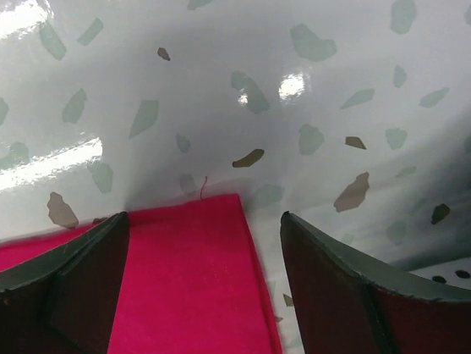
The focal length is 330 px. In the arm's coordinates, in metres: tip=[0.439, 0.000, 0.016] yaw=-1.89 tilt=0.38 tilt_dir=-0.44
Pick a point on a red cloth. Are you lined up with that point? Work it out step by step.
Red cloth: pixel (195, 315)
Going straight down, the gripper lands at: (203, 213)
Gap right in the picture ≈ -0.005 m
Gap up in the picture ≈ -0.072 m
Picture right, in the arm's axes = (cos(yaw), sin(yaw)) = (cos(-1.89), sin(-1.89)) = (-0.314, -0.949)
Picture up, in the arm's axes = (-sin(yaw), cos(yaw)) = (0.949, -0.314)
Move = gap right × picture right + gap up × picture up = -0.005 × (-0.314, -0.949) + (-0.072) × (0.949, -0.314) = (-0.067, 0.027) m
Target = tip + move = (0.439, 0.000) + (-0.067, 0.027) = (0.372, 0.027) m
Length of the move = √((-0.067)² + 0.027²) = 0.072 m
Lined up (within 0.02 m)? 0.072 ≥ 0.02, so no
